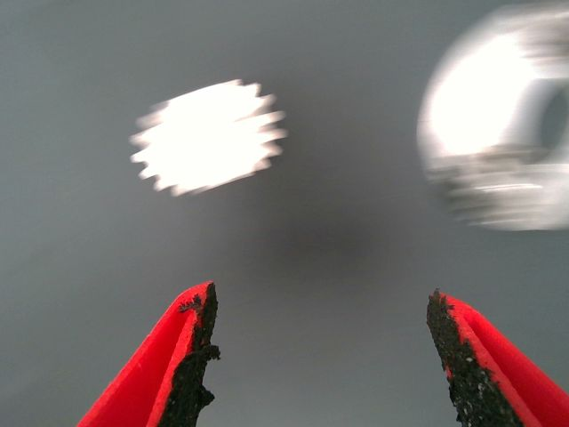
Q: Give me the range from the camera to the spot at pixel (385, 305).
[a] 25 cm [b] 13 cm
A: [a] 25 cm
Q: Q: distance between the spot at pixel (346, 279) and the spot at pixel (257, 305)?
[a] 2 cm [b] 3 cm [c] 4 cm [d] 6 cm
A: [d] 6 cm
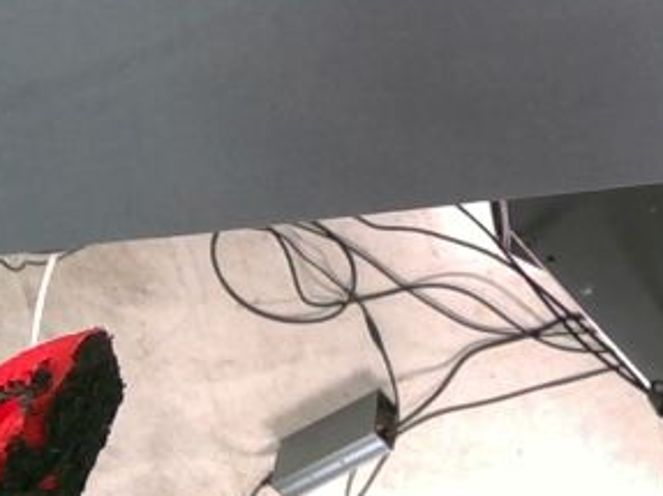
Q: Give me the range from the camera to the spot at pixel (657, 33).
[a] 16 cm [b] 25 cm [c] 10 cm [d] 39 cm
A: [b] 25 cm
Q: Q: distance between the spot at pixel (465, 26) and the spot at pixel (33, 414)?
[a] 20 cm [b] 10 cm
A: [a] 20 cm
